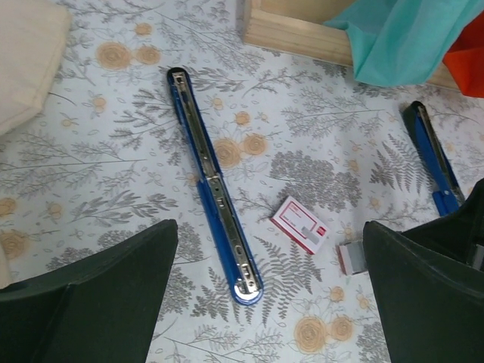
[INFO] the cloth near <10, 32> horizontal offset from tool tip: left by 0.29 metres
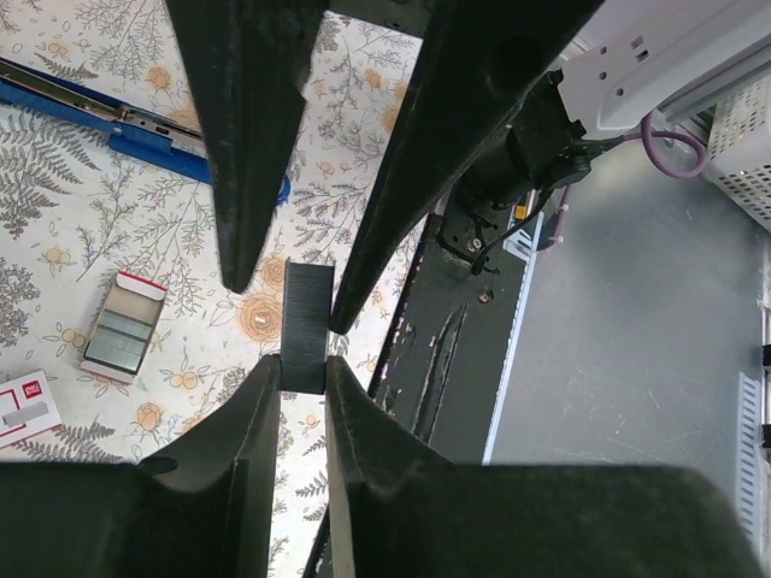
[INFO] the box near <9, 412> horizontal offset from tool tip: left by 0.19 metres
